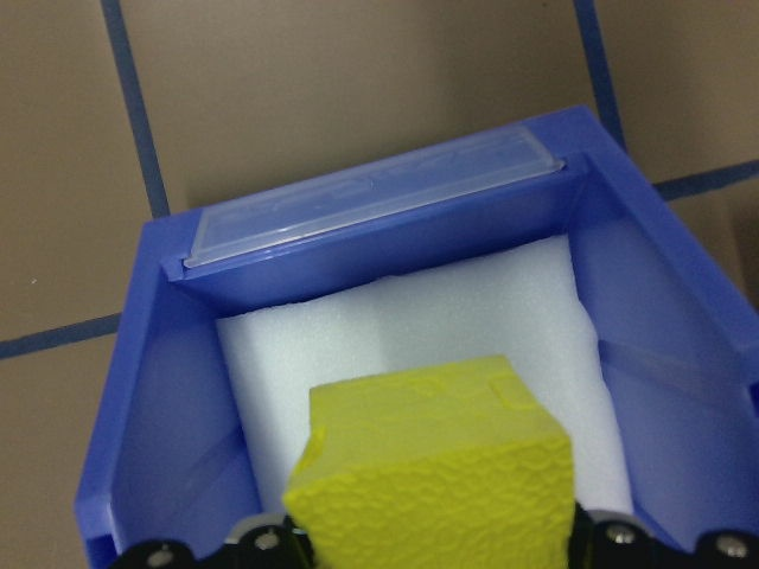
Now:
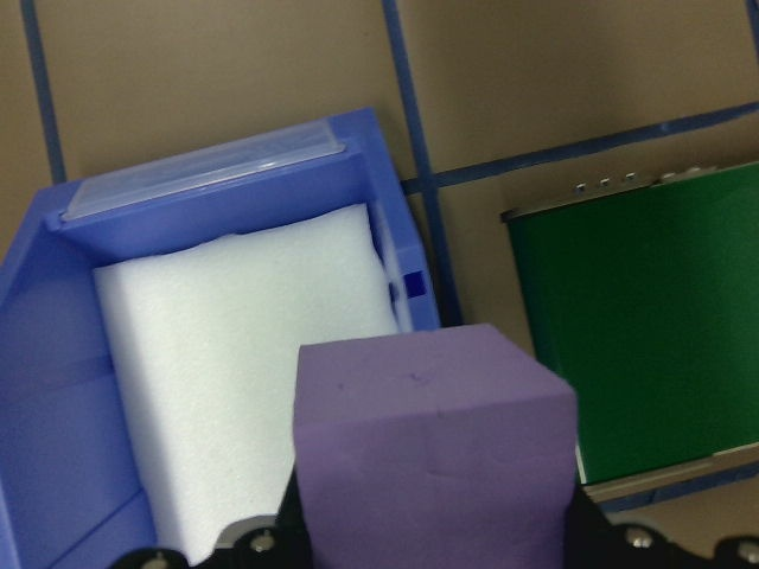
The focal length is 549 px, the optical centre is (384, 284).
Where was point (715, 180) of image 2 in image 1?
out of view
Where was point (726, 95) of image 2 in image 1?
out of view
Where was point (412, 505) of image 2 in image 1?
out of view
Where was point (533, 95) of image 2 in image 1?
out of view
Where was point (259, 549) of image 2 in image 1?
on the gripper
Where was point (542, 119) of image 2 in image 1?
out of view
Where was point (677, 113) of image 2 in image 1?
out of view
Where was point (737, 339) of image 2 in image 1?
out of view
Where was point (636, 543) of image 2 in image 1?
on the gripper
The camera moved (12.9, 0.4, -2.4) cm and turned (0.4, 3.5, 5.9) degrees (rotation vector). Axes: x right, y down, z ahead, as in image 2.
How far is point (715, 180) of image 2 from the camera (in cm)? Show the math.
Same point in image 1: out of view, so can't triangulate
Estimated depth ≈ 29.0 cm
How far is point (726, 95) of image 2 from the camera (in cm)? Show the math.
Same point in image 1: out of view, so can't triangulate
Estimated depth ≈ 35.5 cm
